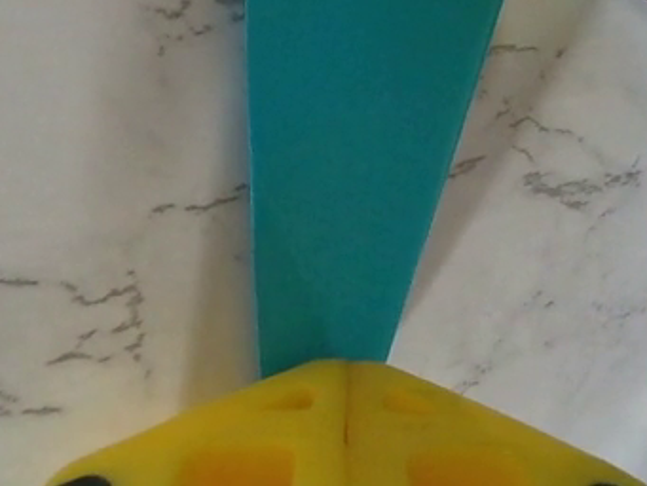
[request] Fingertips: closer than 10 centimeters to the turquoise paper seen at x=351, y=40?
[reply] yep
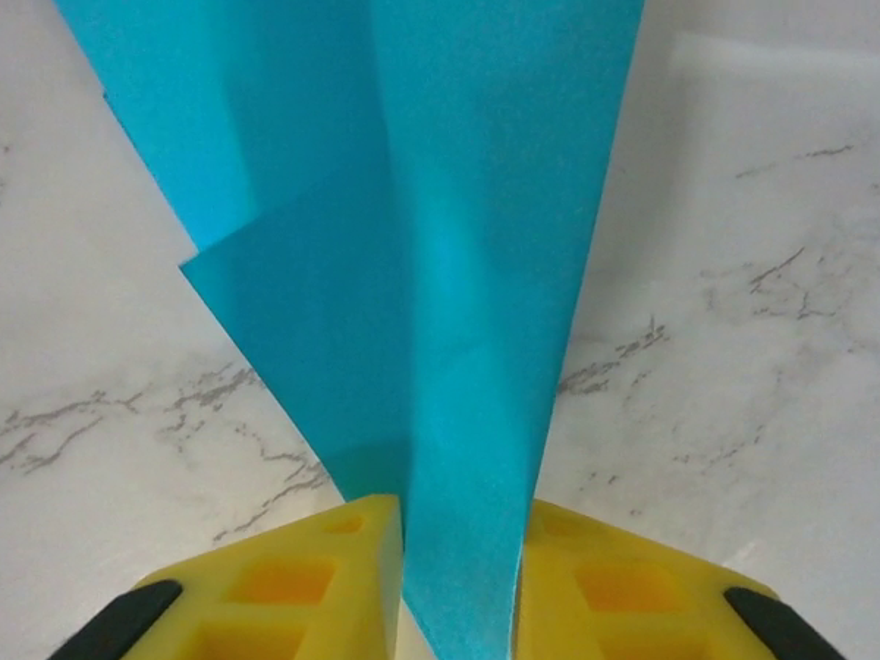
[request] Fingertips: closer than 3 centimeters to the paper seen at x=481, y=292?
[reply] nope
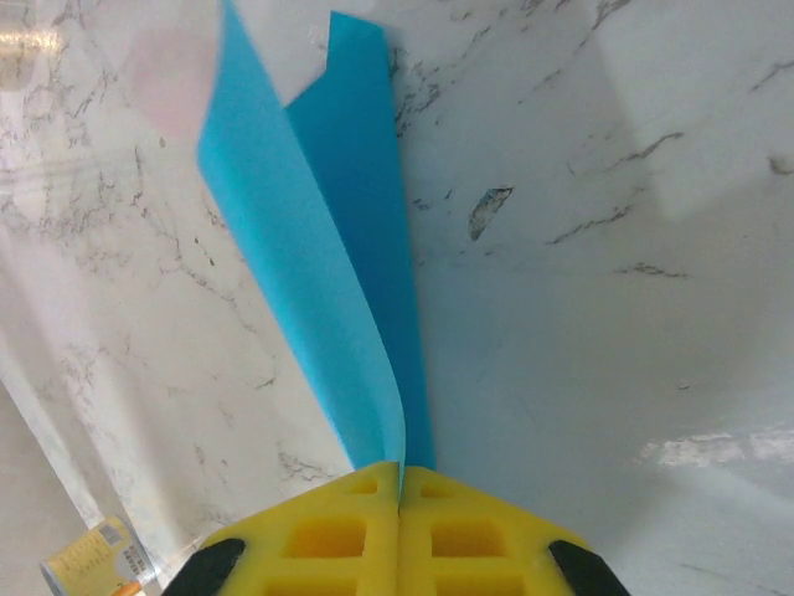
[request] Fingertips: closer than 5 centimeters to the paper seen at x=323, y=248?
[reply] nope
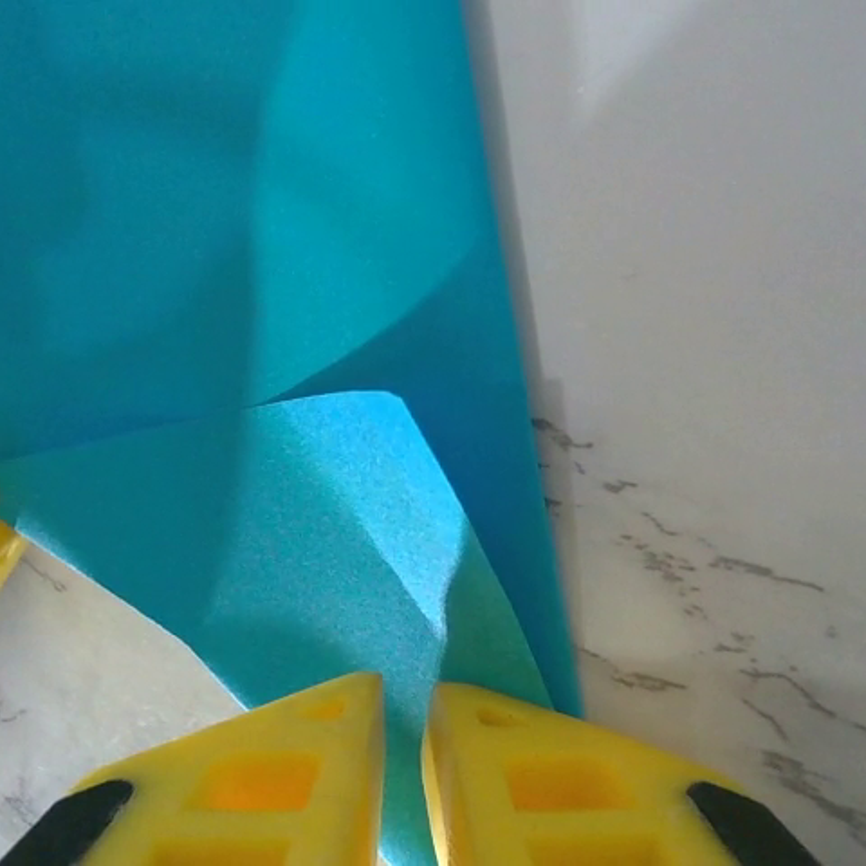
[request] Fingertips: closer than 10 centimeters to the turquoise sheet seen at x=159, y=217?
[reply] yep
